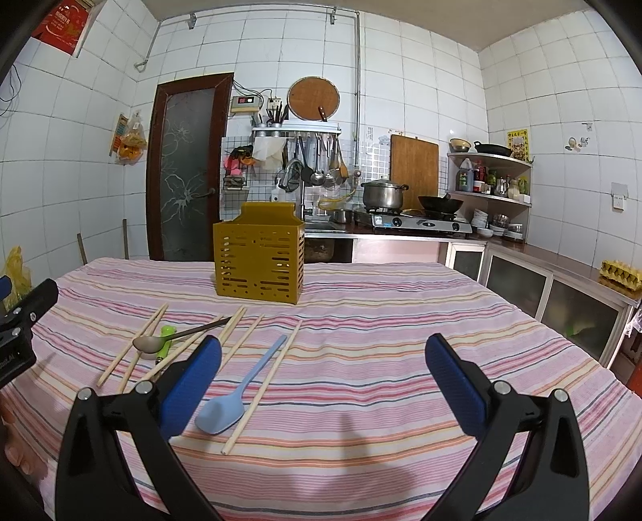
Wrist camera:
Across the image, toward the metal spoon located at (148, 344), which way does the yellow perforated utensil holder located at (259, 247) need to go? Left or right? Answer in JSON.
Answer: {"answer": "left"}
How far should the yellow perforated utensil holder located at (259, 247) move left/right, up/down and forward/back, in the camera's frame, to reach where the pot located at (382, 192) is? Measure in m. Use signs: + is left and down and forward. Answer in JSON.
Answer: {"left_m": -0.445, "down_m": -0.378, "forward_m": 0.948}
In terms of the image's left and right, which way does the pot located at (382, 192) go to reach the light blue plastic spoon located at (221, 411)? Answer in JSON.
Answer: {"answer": "left"}
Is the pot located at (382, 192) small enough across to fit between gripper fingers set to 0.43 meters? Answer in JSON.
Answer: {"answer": true}
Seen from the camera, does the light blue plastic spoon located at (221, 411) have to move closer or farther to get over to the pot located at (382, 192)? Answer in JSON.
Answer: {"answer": "farther"}
